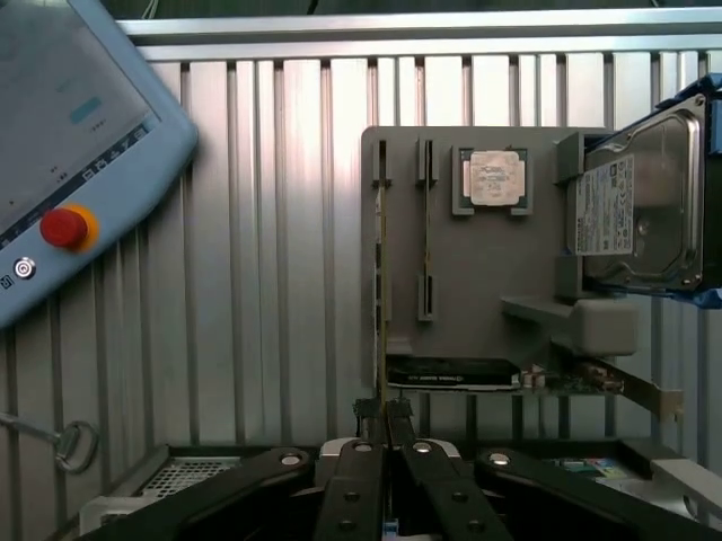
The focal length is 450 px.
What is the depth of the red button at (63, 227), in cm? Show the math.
Physical span ≈ 2.8 cm
Opposite edges: (63, 209), (63, 247)
Apparent span = 247 - 209 = 38 px
Depth = focal length × physical span / apparent span = 450 × 2.8 / 38 = 33.2 cm
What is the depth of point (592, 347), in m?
0.231
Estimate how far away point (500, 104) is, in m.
0.372
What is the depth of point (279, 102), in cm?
37.7
